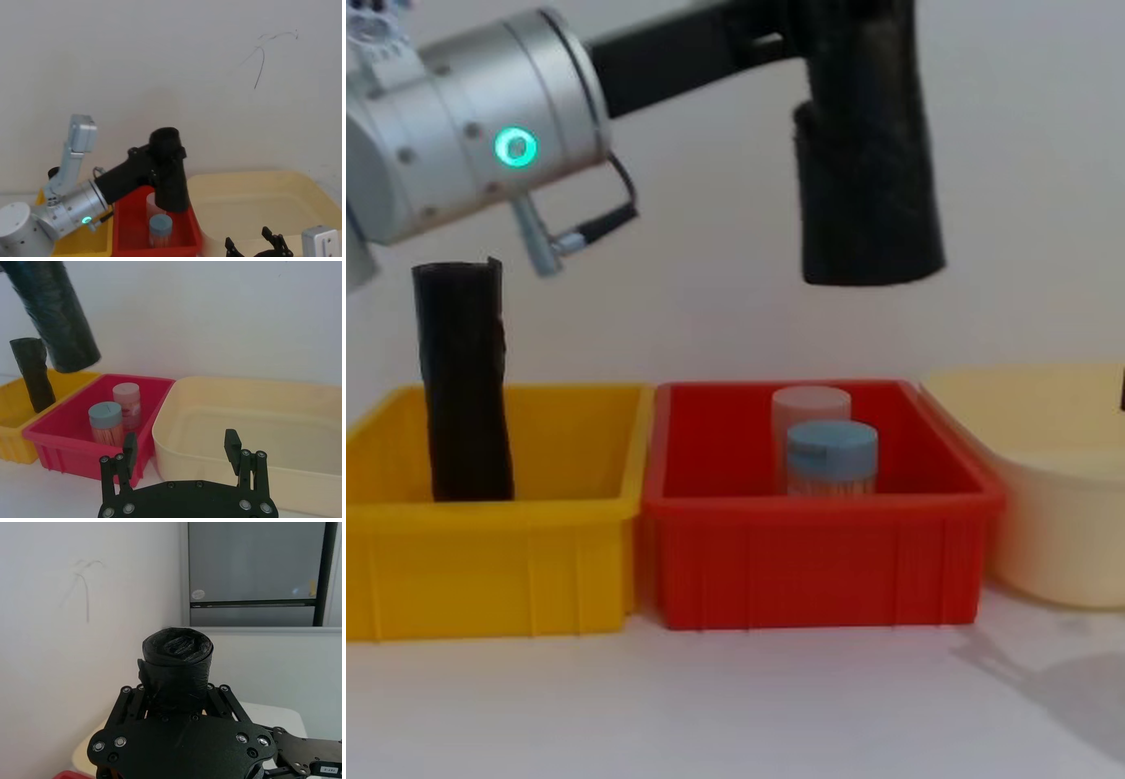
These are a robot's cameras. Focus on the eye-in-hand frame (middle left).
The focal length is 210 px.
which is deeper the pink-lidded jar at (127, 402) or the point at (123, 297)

I think the point at (123, 297).

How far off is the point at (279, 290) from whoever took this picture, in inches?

Approximately 16.7 inches.

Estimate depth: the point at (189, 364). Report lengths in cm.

The camera is 53.0 centimeters from the point at (189, 364).

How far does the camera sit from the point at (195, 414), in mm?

The depth is 473 millimeters.

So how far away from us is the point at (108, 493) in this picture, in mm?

The depth is 120 millimeters.

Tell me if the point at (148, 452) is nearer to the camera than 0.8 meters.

Yes

